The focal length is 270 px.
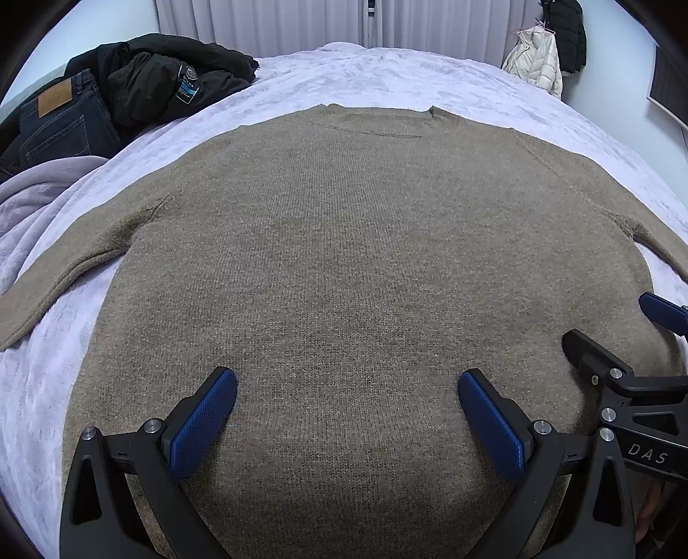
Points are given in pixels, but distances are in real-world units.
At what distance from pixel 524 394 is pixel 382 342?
0.224 ft

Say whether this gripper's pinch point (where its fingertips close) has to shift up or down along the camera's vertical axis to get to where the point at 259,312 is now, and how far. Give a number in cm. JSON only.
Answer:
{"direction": "up", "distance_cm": 2.6}

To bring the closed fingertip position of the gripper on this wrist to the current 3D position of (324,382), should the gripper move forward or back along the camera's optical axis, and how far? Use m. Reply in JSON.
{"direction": "back", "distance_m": 0.033}

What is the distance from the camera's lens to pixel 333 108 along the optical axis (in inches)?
10.10

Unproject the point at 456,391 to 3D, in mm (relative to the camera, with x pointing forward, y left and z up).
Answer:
(95, -45, -40)

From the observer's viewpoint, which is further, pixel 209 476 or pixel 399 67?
pixel 399 67

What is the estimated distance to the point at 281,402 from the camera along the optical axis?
0.093m

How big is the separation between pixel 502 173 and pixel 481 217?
3.05 inches

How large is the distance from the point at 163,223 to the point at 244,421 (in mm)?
145

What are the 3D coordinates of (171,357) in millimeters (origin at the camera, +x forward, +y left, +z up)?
(101, 80, -30)

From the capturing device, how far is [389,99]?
291mm

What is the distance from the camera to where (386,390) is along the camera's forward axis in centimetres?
9.6

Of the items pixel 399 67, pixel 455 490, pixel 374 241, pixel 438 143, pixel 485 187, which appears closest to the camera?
pixel 455 490

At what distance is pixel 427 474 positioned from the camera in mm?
77

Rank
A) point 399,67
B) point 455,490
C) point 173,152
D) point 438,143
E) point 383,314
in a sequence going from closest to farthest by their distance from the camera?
point 455,490
point 383,314
point 438,143
point 173,152
point 399,67

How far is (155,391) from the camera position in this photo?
3.57 inches

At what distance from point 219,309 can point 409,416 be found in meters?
0.095

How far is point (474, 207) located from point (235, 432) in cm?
18.3

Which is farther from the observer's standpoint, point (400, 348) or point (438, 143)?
point (438, 143)

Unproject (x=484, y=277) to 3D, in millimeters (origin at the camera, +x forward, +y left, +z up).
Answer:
(124, -72, 8)

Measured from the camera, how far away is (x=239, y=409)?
9.1 cm

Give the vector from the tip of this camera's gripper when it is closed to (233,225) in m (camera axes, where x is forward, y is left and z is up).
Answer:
(0.016, 0.067, 0.075)

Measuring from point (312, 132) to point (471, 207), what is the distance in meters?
0.164

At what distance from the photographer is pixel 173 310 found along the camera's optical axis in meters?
0.114

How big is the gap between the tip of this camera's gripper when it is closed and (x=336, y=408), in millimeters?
40

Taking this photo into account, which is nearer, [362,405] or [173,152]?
[362,405]

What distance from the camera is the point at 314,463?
8.0 cm
